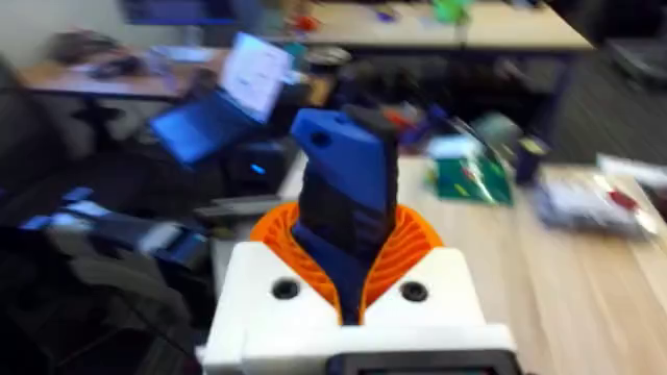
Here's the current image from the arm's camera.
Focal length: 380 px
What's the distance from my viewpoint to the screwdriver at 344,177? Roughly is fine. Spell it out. Sixteen centimetres
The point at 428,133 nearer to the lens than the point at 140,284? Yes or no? No
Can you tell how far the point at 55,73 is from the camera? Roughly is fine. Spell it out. One hundred eighty-five centimetres
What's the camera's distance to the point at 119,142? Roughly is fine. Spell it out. Two hundred seventy-four centimetres
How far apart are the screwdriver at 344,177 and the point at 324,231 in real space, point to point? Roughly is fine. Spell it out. Three centimetres
